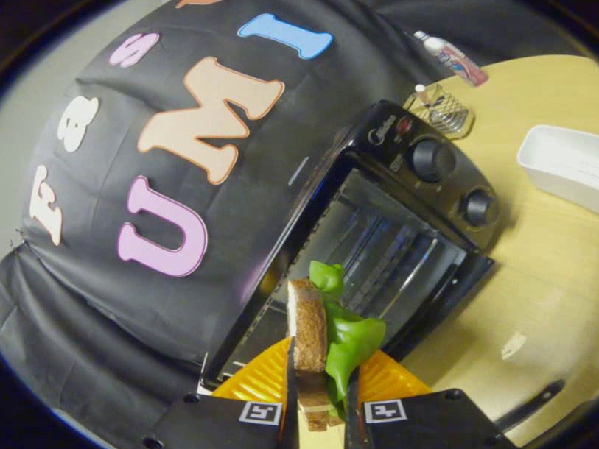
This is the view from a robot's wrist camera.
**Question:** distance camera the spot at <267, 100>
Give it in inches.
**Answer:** ~22.9 in

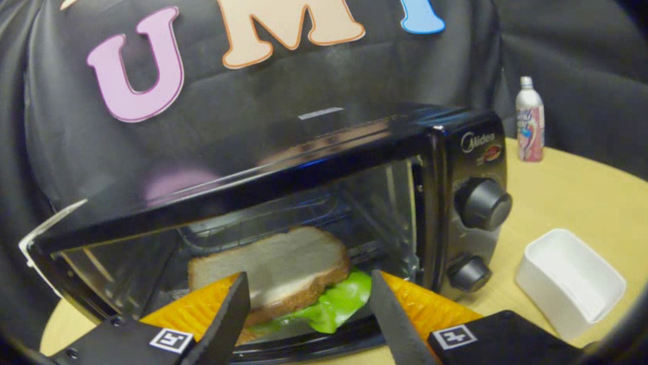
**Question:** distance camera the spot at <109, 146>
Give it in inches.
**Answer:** ~19.1 in

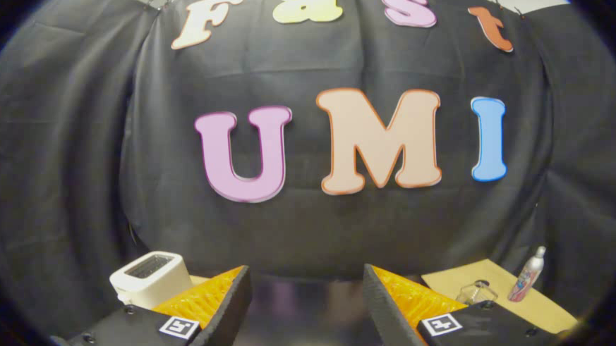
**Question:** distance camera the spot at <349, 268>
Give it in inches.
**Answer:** ~25.7 in

